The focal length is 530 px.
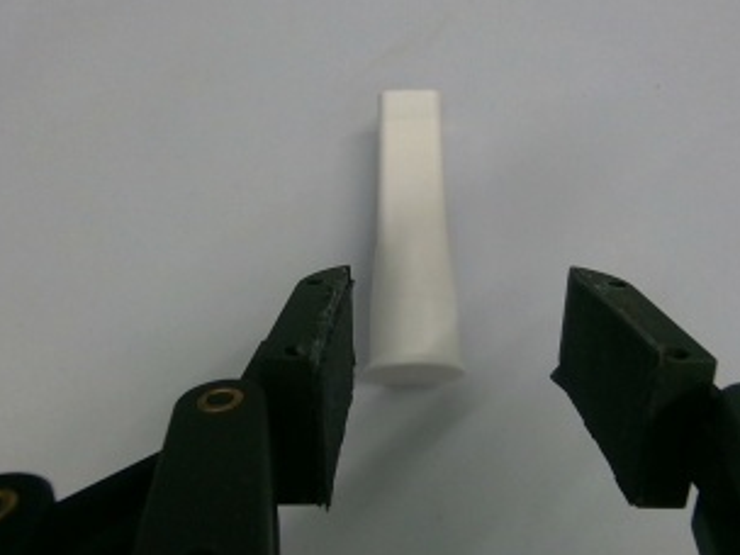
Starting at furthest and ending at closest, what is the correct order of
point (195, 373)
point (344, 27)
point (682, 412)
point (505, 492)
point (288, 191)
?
point (344, 27), point (288, 191), point (195, 373), point (505, 492), point (682, 412)

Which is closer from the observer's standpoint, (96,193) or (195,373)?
(195,373)

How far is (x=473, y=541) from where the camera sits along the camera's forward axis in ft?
0.463

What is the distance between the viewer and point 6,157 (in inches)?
8.05

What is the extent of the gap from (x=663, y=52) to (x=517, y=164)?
78mm

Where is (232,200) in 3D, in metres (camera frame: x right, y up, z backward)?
(-0.047, 0.027, -0.188)

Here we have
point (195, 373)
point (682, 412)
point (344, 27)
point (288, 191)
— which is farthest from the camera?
point (344, 27)

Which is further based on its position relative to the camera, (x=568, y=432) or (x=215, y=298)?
(x=215, y=298)

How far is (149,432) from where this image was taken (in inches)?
6.34

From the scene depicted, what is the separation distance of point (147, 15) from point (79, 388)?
0.154m

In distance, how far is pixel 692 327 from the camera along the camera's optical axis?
6.08 inches

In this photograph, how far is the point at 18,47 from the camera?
225mm

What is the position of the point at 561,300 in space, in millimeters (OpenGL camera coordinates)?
(60, -7, -162)

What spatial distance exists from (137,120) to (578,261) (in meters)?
0.169

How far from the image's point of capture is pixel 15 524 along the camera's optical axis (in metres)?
0.055

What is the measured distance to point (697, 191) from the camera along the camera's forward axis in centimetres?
17.1

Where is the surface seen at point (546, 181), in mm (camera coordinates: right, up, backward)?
(61, 33, -178)

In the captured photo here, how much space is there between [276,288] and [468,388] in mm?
69

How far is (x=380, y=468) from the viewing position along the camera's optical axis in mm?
150

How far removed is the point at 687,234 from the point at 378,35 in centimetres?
13.8

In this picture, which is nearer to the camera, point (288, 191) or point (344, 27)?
point (288, 191)

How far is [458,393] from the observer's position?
0.509 feet

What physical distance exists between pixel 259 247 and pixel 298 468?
4.46 inches
